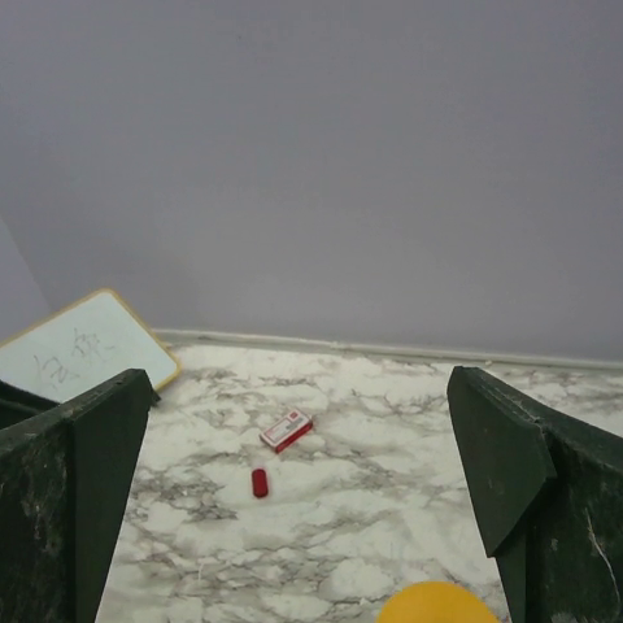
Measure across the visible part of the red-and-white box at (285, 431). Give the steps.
Real size ≈ 6.9 cm
Opposite edges: (268, 444), (307, 416)
Size in pixels = √((307 − 268)² + (444 − 416)²) = 48 px
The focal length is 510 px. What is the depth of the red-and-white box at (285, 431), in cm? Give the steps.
Depth = focal length × real size / size in pixels = 510 × 6.9 / 48 = 73.3 cm
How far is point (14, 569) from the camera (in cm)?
8.2
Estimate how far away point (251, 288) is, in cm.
90.0
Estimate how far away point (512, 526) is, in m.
0.103
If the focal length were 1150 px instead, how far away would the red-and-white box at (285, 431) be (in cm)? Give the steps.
Depth = focal length × real size / size in pixels = 1150 × 6.9 / 48 = 165.3 cm
